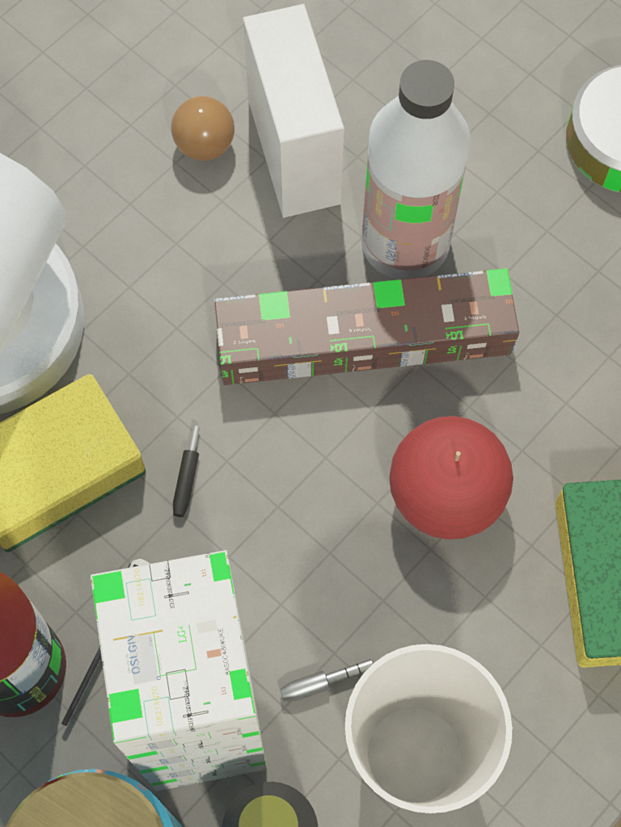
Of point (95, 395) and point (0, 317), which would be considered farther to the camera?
point (95, 395)

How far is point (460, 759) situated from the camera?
0.83m

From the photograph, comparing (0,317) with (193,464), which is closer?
(0,317)

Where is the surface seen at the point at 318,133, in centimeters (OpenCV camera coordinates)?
(0.5, -17.2, 87.8)

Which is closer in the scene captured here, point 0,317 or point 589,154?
point 0,317

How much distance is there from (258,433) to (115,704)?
0.29 metres

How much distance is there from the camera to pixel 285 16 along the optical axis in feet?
2.98

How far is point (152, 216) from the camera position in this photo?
3.165ft

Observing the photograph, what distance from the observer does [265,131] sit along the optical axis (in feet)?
3.08

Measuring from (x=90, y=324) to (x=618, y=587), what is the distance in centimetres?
37.5

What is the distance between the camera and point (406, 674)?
0.78 metres

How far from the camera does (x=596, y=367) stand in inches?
36.44

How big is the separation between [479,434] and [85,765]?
0.30 metres

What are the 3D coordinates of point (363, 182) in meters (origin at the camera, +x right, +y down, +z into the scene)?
(0.036, -0.157, 0.974)

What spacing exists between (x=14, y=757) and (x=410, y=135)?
0.43 metres

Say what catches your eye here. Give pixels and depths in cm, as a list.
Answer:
- bottle [414, 174]: 82.5 cm
- box [293, 110]: 88.3 cm

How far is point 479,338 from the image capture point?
897mm

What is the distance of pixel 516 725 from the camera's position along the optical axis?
844 mm
